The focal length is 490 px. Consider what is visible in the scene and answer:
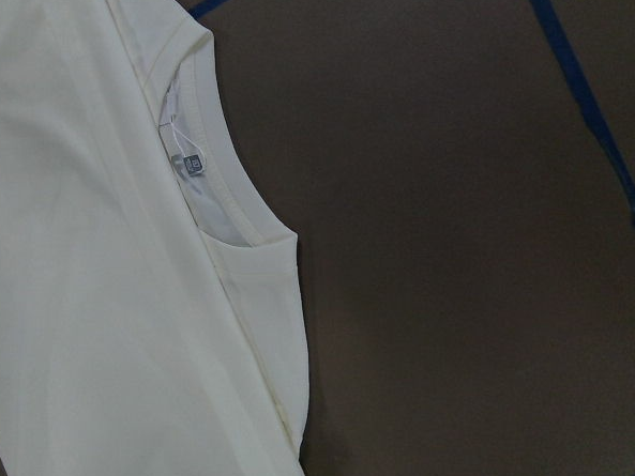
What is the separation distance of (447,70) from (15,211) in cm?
36.1

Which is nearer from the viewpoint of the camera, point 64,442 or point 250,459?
point 250,459

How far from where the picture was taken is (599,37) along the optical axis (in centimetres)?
29.0

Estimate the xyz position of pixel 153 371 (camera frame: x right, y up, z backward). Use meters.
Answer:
(-0.126, -0.103, -0.379)

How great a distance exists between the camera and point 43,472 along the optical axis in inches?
15.98

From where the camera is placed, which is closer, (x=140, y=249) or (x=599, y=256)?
(x=599, y=256)

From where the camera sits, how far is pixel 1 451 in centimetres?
41.9

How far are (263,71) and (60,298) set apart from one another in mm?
246

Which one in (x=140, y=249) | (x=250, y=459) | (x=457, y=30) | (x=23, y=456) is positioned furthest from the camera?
(x=23, y=456)

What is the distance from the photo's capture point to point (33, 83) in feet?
1.337

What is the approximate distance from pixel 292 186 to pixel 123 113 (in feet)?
0.492

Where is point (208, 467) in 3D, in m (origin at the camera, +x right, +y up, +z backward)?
(-0.081, -0.172, -0.367)

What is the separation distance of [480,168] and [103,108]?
28.6cm

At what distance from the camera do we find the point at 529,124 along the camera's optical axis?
0.989ft

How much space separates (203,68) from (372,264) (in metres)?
0.189

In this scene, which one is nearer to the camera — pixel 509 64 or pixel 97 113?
pixel 509 64

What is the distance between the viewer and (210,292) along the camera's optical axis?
365 millimetres

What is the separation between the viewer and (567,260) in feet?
0.971

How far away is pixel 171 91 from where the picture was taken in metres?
0.370

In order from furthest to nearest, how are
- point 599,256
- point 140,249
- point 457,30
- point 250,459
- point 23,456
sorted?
point 23,456, point 140,249, point 250,459, point 457,30, point 599,256

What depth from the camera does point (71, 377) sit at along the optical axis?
1.302 feet

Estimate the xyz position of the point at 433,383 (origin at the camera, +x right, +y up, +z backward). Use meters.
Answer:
(0.074, -0.094, -0.319)

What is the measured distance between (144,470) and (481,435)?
25.4cm
